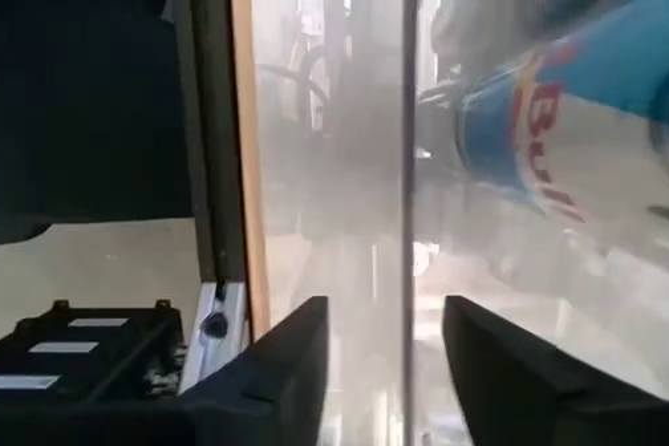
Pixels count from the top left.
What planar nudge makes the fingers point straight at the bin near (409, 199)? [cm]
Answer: right by 1.6 cm / up by 0.3 cm
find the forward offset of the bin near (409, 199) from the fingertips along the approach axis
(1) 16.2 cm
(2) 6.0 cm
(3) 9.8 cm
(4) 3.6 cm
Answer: (3) 9.8 cm
